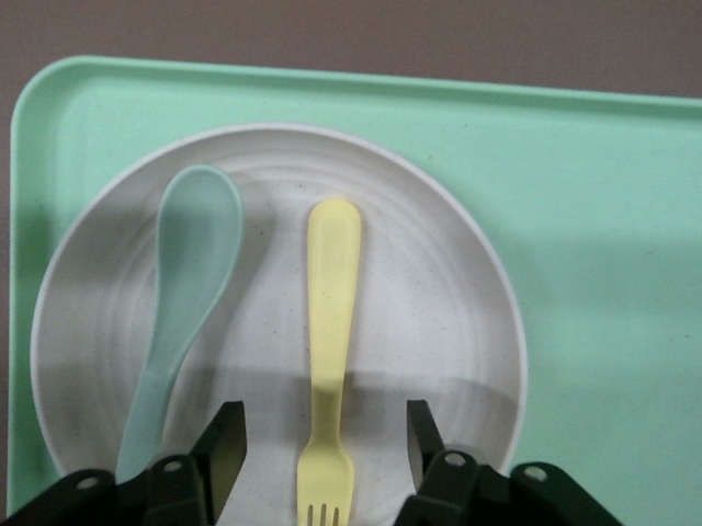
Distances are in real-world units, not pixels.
What's the as-the-crow-flies distance from the point at (416, 365) to the point at (87, 313)? -> 5.6 inches
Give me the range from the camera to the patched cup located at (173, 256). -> not in the image
Locate a plate and estimate the distance from the camera (inches). -> (439, 285), 7.2 inches
